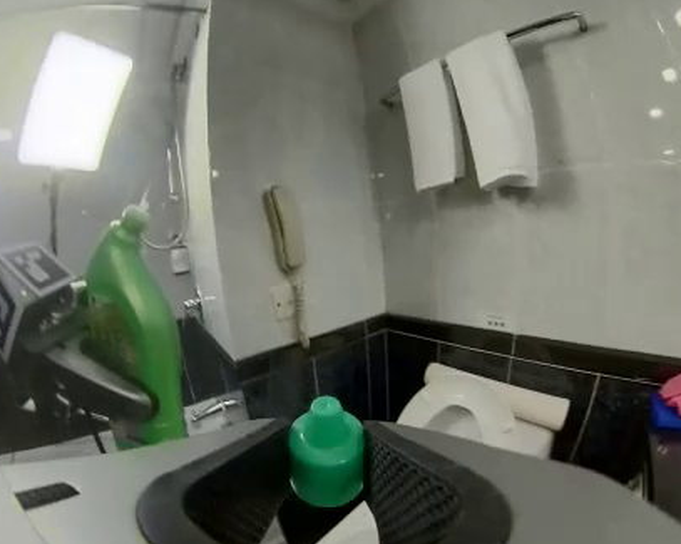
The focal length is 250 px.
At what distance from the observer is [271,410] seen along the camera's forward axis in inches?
25.58

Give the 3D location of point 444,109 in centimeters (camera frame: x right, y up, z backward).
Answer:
(26.9, 42.0, -57.4)

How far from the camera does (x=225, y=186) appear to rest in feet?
1.881

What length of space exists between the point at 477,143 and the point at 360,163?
42.5cm

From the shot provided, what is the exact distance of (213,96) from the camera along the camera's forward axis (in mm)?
541

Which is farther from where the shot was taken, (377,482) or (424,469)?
(377,482)

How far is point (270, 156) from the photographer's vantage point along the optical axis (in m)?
0.648

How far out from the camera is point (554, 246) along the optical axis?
500 millimetres

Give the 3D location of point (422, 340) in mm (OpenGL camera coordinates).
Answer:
(281, -231, -823)

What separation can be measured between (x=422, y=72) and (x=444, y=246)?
1.655ft

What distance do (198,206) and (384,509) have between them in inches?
31.74

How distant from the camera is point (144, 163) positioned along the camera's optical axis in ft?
2.776

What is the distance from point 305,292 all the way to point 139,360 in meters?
0.575

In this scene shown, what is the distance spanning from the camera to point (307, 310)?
0.724 metres

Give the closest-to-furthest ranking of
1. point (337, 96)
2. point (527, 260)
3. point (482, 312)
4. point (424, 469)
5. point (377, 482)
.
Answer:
point (424, 469) → point (377, 482) → point (527, 260) → point (482, 312) → point (337, 96)

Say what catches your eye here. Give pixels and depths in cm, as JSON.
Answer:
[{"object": "cap", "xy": [328, 452], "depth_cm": 8.7}]

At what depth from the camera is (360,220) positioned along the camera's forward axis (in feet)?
2.811

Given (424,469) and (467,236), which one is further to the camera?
(467,236)
